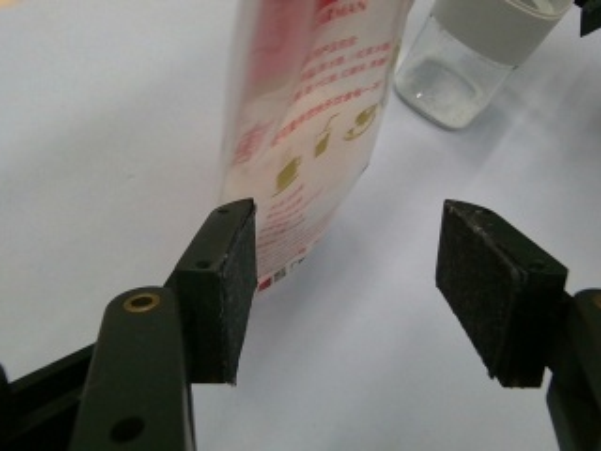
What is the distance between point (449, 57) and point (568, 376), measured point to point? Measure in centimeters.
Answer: 25.6 centimeters
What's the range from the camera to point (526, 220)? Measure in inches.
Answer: 11.5 inches
